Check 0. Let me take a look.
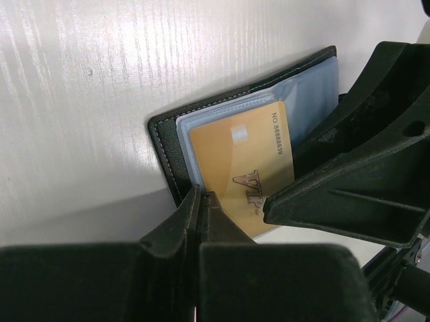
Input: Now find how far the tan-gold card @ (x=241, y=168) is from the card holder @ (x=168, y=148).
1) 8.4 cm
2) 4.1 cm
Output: 2
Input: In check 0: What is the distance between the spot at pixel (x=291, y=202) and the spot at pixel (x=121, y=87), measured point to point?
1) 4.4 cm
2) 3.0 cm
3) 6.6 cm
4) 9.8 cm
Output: 4
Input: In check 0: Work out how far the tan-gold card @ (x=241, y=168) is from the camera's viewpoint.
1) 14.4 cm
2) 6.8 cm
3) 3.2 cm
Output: 1
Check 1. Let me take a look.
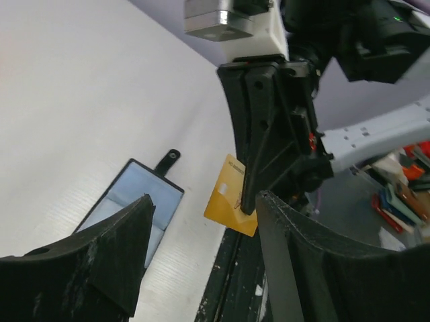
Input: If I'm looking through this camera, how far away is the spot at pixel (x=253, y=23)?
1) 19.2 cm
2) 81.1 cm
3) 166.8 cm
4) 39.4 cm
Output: 1
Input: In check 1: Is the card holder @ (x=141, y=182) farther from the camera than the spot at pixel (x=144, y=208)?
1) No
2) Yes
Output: 2
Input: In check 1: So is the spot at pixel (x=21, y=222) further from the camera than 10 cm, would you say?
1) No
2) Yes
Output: 2
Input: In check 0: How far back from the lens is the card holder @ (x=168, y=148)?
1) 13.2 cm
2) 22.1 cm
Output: 1
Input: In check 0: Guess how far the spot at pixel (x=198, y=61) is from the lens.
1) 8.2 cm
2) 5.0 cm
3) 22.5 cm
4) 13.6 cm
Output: 4
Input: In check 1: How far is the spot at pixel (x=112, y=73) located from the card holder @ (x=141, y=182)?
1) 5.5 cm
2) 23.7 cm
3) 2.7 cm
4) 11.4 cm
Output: 2
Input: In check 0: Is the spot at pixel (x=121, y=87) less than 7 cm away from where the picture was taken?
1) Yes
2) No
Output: 2
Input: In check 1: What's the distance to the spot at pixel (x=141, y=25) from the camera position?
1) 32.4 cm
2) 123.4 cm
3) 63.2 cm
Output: 3
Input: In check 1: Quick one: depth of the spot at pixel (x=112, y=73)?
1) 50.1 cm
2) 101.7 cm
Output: 1
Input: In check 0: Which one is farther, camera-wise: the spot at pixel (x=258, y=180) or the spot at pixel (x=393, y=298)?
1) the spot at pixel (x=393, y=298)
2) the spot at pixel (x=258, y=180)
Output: 1
